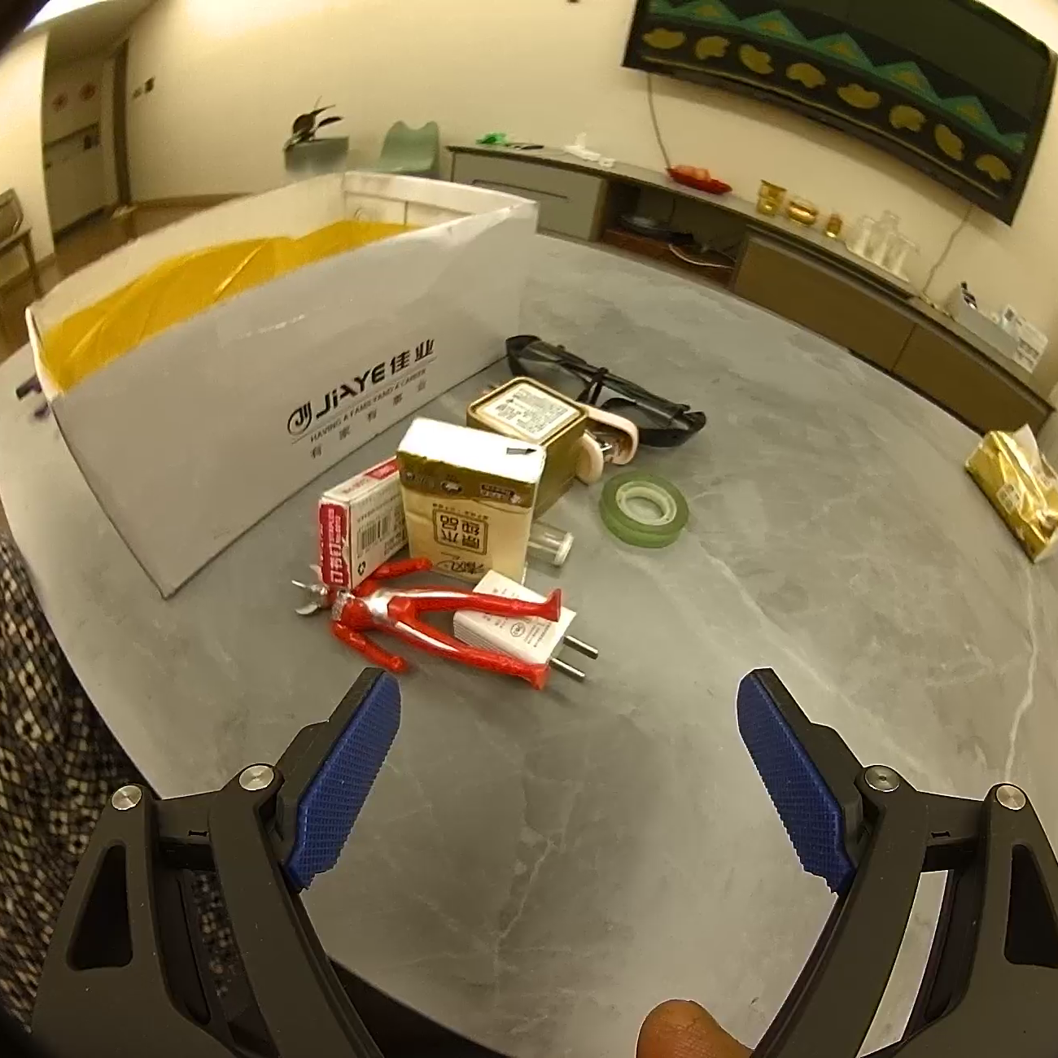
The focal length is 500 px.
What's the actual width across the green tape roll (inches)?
2 in.
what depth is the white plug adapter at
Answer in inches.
8 in.
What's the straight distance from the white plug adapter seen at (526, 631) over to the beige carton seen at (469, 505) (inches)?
2 in.
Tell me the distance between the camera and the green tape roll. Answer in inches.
11 in.
